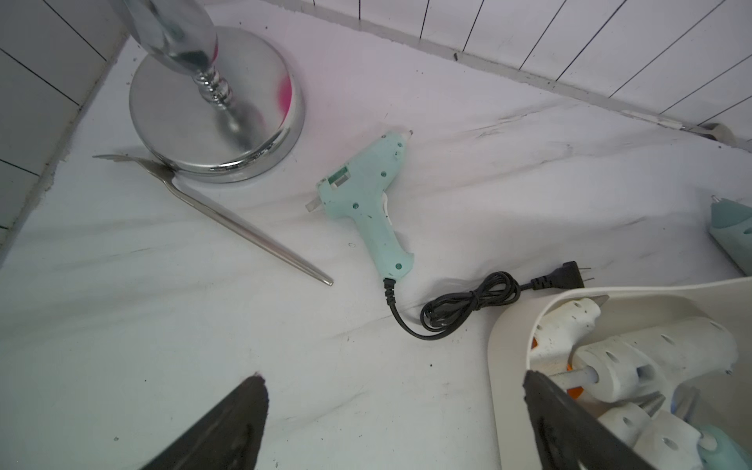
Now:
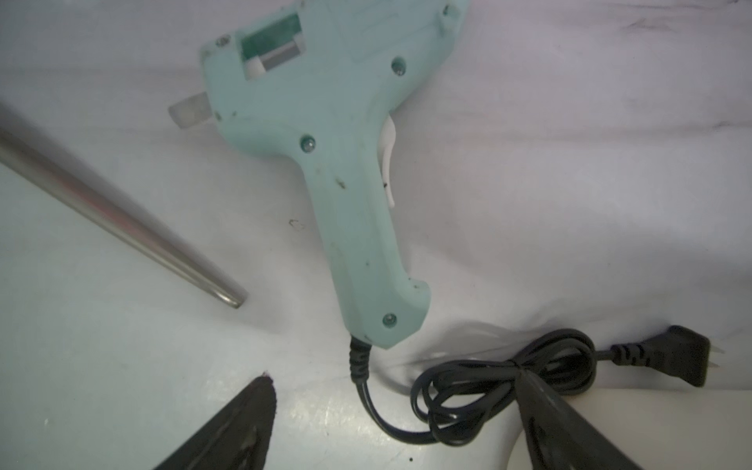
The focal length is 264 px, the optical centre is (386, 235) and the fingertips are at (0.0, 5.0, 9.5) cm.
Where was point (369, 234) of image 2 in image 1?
[383, 232]
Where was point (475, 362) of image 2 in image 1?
[450, 293]
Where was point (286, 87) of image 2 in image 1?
[346, 189]
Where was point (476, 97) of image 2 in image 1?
[419, 178]
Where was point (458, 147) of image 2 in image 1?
[416, 199]
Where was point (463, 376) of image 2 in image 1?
[444, 301]
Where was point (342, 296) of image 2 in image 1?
[377, 259]
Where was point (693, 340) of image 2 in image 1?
[569, 265]
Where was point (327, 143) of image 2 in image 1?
[362, 204]
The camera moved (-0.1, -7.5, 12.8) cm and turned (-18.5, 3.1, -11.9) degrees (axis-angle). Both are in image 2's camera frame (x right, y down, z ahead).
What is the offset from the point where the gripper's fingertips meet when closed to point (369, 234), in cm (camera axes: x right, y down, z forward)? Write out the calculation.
Match in image 1: (383, 232)
Lens distortion: small
Corrected for the turn = (383, 232) rotated by (18.5, -3.1, 11.9) degrees = (378, 142)
Disparity in y = 142 - 234 = -92 px
Pixels from centre = 142 - 235 = -93 px
Depth = (focal length * move down - pixels from centre * move ahead) / disparity = (264 * (-7.5) - (-93) * 12.8) / (-92) = (-1980 - (-1190.4)) / (-92) = -789.6 / (-92) = 8.6 cm
Right of the camera = (x - centre x) * depth / focal length = (369 - 386) * 8.6 / 264 = -0.6 cm
Down from the camera = (y - centre y) * depth / focal length = (234 - 235) * 8.6 / 264 = 0.0 cm
From the fingertips = (right, down, depth) - fingertips = (-0.6, 0.0, 8.6) - (0.0, 5.0, 9.5) = (-0.6, -5.0, -0.9) cm
Between the fingers? no
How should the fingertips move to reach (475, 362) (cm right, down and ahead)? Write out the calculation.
Match in image 1: (450, 293)
Lens distortion: small
Corrected for the turn = (450, 293) rotated by (18.5, -3.1, 11.9) degrees = (430, 217)
Disparity in y = 217 - 362 = -145 px
Pixels from centre = 217 - 235 = -18 px
Depth = (focal length * move down - pixels from centre * move ahead) / disparity = (264 * (-7.5) - (-18) * 12.8) / (-145) = (-1980 - (-230.4)) / (-145) = -1749.6 / (-145) = 12.1 cm
Right of the camera ~ 4.1 cm
Down from the camera ~ 5.4 cm
From the fingertips = (right, down, depth) - fingertips = (4.1, 5.4, 12.1) - (0.0, 5.0, 9.5) = (4.1, 0.4, 2.6) cm
Between the fingers? no
